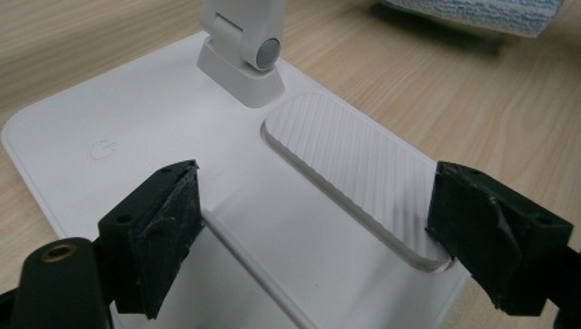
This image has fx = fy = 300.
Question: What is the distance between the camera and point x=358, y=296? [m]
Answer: 0.093

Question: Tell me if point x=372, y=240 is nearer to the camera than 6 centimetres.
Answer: No

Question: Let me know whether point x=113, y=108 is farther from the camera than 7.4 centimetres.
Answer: Yes

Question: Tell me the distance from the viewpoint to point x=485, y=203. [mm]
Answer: 68

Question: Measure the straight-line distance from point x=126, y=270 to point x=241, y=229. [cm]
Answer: 4.5

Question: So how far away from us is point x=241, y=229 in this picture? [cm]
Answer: 10.2

